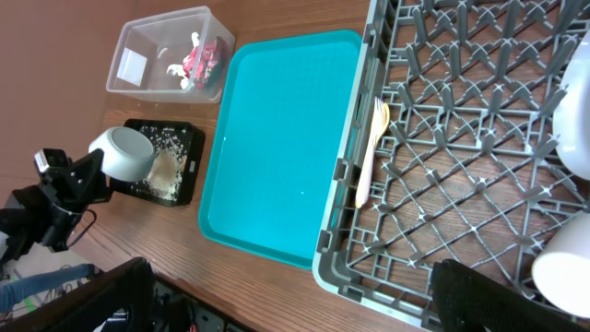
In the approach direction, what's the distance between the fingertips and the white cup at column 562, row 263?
12.5 cm
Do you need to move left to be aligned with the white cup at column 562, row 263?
No
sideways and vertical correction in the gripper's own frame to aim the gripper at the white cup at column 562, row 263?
23.0 cm to the right / 11.1 cm down
